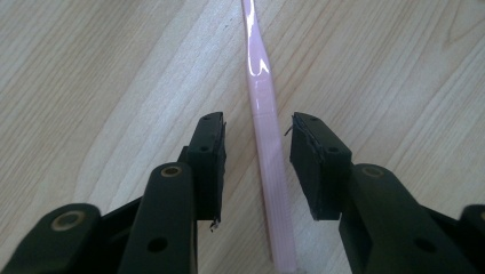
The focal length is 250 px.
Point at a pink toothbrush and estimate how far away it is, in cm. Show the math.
Pixel: (267, 131)
Endpoints: (256, 138), (280, 134)
Size in the image = sqrt((280 - 256)^2 + (138 - 134)^2) = 24 px
True size ≈ 1.3 cm
Depth = focal length * true size / size in the image = 250 * 1.3 / 24 = 13.5 cm
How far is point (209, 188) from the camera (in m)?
0.080
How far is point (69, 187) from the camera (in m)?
0.130
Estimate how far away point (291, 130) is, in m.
0.135
